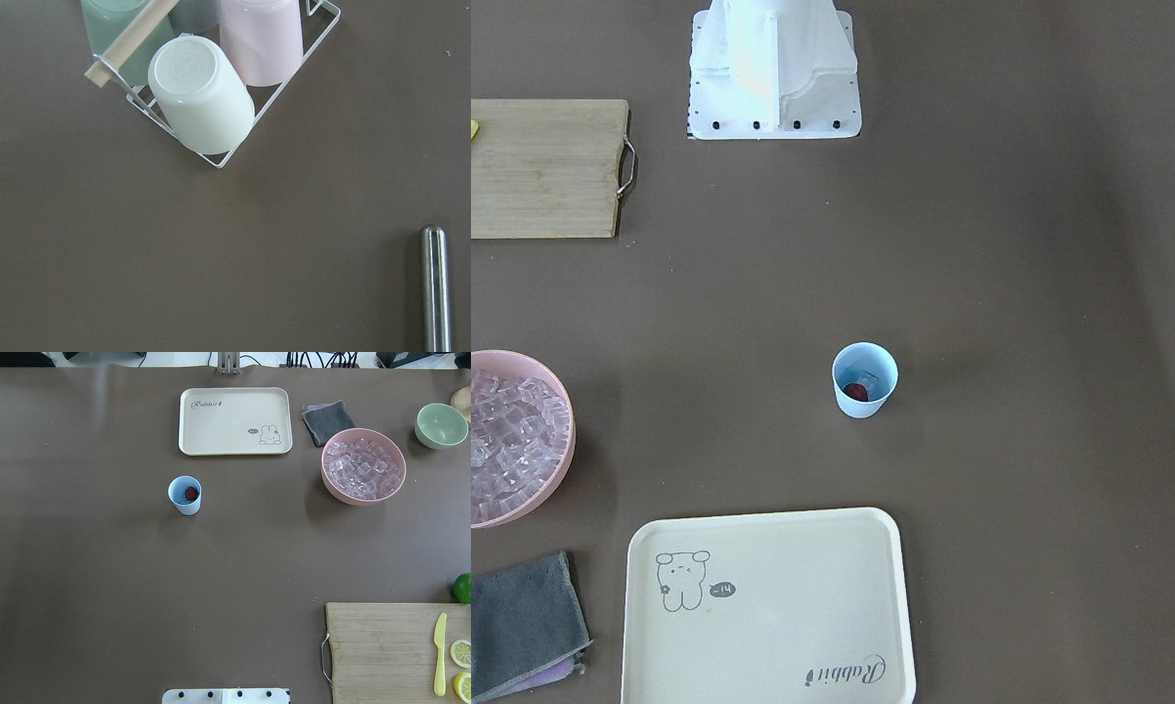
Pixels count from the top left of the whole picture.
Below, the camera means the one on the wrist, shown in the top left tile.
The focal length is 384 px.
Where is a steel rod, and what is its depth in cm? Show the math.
Position in the image: (435, 287)
Opposite edges: (422, 289), (448, 288)
Size in pixels = sqrt((448 - 422)**2 + (289 - 288)**2) = 26 px
Actual size ~ 2.4 cm
Distance = focal length * actual size / size in pixels = 384 * 2.4 / 26 = 35.4 cm
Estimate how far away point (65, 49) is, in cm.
45.3
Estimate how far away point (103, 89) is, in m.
0.441
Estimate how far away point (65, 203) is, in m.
0.414
